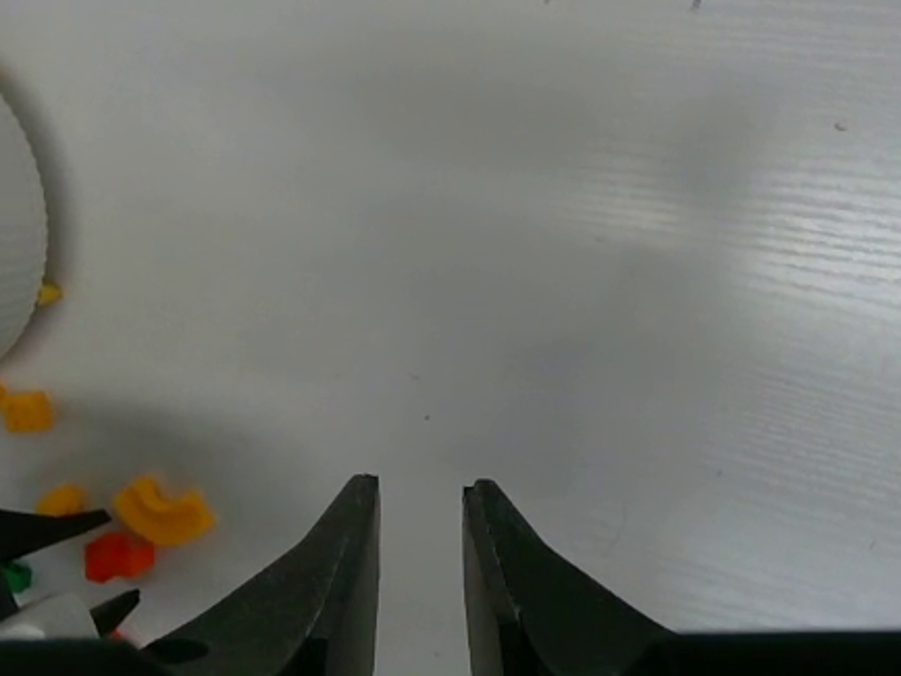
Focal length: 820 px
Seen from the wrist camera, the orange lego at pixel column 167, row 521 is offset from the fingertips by 105 millimeters to the left.
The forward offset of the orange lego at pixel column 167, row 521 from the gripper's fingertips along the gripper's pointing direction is 93 millimeters.
